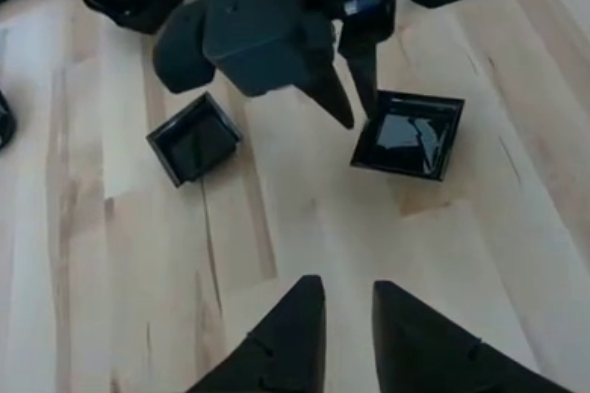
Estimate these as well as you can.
Determine whether the small black plate at column 409, row 135 is narrower than 29 millimetres.

No.

How far is the small black plate at column 409, row 135 from me, looking through this camera, in mm? A rough figure will do.

331 millimetres.

